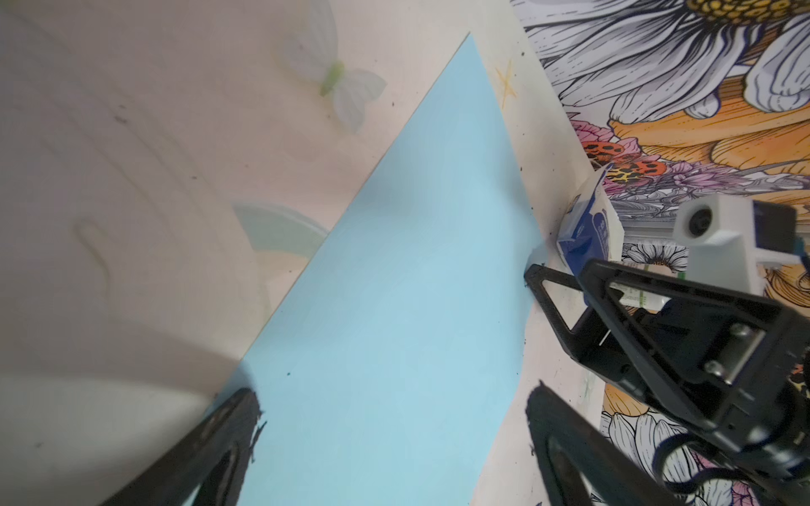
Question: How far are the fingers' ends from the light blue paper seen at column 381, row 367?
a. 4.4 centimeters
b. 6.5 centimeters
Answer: a. 4.4 centimeters

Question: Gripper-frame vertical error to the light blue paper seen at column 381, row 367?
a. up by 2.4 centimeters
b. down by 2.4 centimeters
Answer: b. down by 2.4 centimeters

